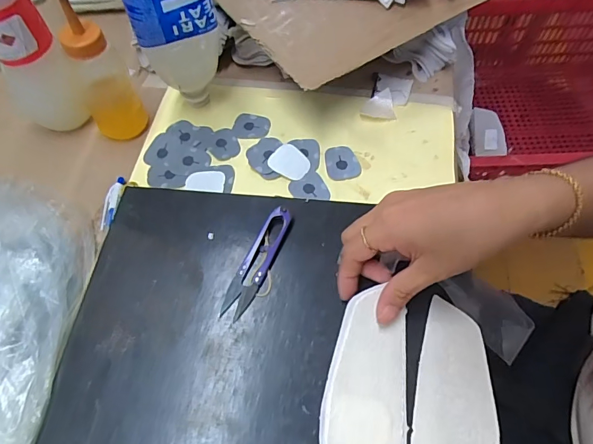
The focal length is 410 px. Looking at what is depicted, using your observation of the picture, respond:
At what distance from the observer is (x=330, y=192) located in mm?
398

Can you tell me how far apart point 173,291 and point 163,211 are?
0.08 m

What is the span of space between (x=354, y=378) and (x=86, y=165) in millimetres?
334

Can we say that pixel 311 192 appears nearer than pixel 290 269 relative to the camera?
No

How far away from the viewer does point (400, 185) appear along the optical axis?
0.40 metres

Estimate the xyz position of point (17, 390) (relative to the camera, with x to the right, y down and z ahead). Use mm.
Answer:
(-197, 119, 292)

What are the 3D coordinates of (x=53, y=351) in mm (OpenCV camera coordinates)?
(-179, 95, 304)

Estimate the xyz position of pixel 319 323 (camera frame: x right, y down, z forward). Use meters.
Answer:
(0.018, 0.077, 0.315)

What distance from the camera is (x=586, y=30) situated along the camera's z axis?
90.8 cm

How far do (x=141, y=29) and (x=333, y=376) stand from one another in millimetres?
319

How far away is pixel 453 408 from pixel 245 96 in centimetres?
36.0

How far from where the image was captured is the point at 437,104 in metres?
0.45

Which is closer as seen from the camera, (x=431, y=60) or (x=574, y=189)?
(x=574, y=189)

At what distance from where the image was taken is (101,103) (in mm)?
403

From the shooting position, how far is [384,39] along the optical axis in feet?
1.35

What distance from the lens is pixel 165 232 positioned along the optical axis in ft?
1.17

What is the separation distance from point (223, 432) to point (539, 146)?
89.3 cm

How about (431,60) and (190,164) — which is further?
(431,60)

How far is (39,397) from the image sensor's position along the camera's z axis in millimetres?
288

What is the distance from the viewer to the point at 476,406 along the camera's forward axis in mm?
269

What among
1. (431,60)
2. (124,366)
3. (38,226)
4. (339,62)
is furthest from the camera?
(431,60)

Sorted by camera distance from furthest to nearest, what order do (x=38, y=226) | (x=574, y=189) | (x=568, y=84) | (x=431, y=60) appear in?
1. (x=568, y=84)
2. (x=431, y=60)
3. (x=38, y=226)
4. (x=574, y=189)

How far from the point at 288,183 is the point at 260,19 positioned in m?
0.17
